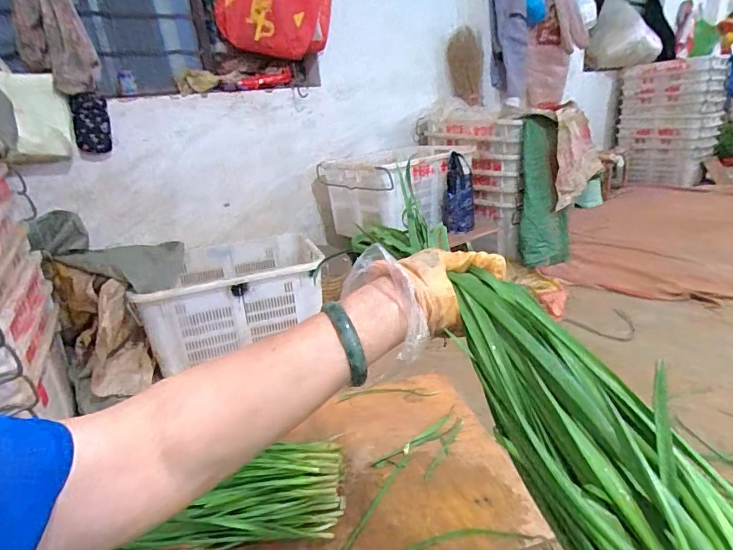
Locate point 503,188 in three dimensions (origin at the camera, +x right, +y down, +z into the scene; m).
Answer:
(0.707, -0.445, 2.309)

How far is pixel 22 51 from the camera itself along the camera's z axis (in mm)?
1392

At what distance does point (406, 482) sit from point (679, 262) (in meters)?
2.193

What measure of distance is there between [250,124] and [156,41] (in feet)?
1.475

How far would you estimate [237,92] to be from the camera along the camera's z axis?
182.7 centimetres

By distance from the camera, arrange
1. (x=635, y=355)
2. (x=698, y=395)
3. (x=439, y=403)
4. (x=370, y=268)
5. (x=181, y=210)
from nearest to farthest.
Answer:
1. (x=370, y=268)
2. (x=439, y=403)
3. (x=698, y=395)
4. (x=635, y=355)
5. (x=181, y=210)

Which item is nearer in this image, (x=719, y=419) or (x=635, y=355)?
(x=719, y=419)

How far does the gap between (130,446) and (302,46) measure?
207.7cm

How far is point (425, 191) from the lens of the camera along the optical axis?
2.094 m

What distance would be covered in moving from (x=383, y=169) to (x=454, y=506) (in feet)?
4.657

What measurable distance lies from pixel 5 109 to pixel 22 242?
360 mm

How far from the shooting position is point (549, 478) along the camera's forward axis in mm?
270

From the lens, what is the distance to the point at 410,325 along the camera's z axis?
32.3 cm

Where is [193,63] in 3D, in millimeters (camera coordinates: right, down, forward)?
(-683, -832, 1764)

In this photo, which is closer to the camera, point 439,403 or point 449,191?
point 439,403

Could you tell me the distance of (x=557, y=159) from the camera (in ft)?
6.920

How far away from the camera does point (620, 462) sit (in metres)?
0.254

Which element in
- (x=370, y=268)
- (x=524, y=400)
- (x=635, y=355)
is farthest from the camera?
(x=635, y=355)

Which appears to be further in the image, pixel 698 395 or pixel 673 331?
pixel 673 331

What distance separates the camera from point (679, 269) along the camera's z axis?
214.4 cm

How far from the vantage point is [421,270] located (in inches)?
14.04

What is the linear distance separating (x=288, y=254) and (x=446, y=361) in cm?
79.3

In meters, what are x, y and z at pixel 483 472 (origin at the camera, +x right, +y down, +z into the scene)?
(0.178, 0.300, 0.680)
